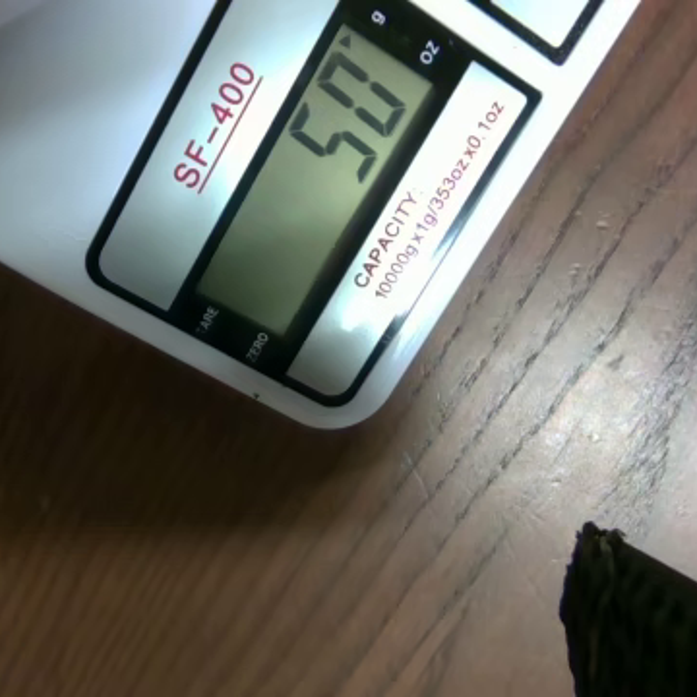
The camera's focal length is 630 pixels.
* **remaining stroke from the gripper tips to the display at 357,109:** 4.8 centimeters
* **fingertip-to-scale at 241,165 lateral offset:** Left: 0.6 centimeters
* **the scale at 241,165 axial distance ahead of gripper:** 4.4 centimeters
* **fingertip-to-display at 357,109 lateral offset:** Right: 1.5 centimeters
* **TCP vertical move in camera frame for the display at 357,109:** Up
